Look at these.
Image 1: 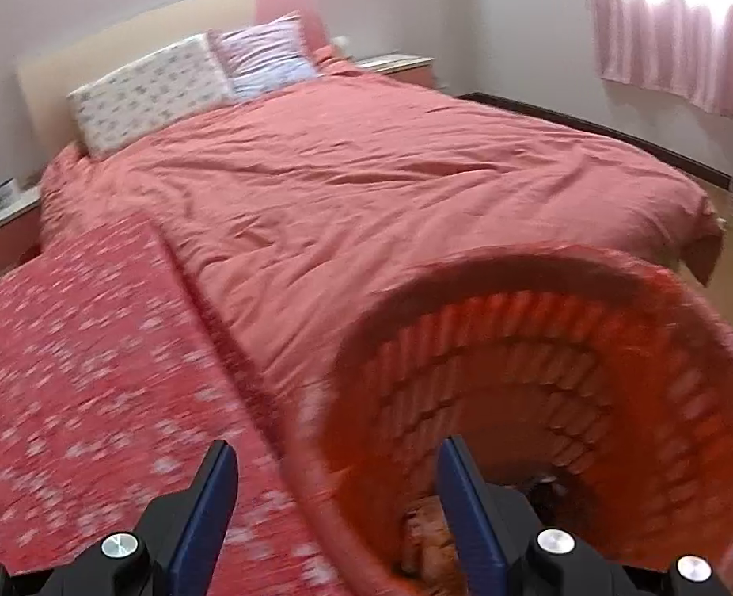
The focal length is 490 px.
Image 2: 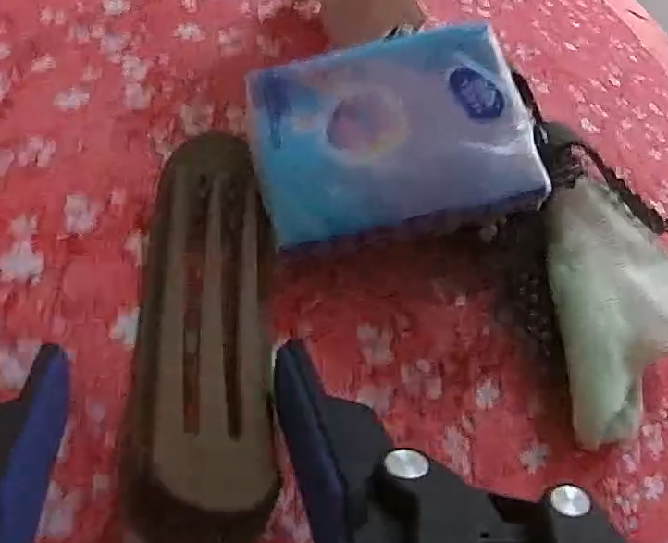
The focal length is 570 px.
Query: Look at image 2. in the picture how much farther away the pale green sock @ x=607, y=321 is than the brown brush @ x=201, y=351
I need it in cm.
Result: 4.0
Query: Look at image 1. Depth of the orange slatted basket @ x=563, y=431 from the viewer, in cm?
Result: 37.6
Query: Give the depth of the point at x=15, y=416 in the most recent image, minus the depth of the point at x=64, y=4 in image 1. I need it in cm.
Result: -143.0
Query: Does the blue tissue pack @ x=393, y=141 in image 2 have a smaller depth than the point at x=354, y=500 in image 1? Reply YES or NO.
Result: YES
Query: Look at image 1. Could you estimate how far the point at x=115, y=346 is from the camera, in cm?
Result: 28.9
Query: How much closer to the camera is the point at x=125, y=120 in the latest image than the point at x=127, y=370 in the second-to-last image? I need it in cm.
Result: 10.2
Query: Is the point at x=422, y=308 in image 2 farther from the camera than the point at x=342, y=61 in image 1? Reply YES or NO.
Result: NO
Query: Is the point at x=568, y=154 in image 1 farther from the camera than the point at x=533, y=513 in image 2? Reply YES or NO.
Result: YES
